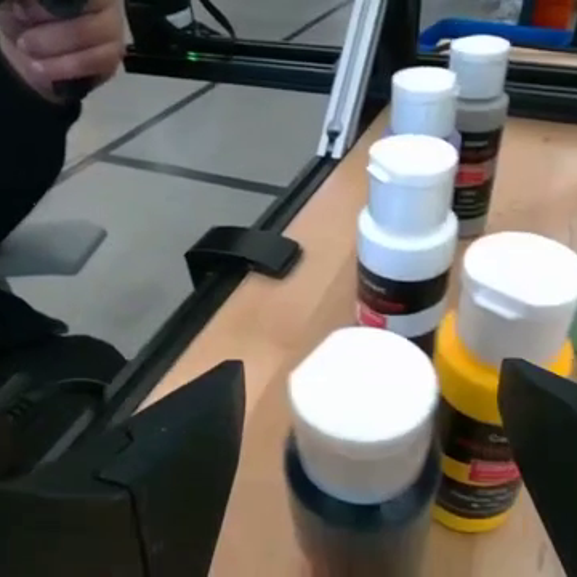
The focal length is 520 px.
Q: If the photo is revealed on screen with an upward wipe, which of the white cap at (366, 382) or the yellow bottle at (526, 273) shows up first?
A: the white cap
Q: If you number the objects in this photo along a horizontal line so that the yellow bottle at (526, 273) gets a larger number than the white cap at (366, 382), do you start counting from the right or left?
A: left
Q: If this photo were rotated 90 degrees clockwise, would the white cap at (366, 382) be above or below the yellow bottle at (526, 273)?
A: above
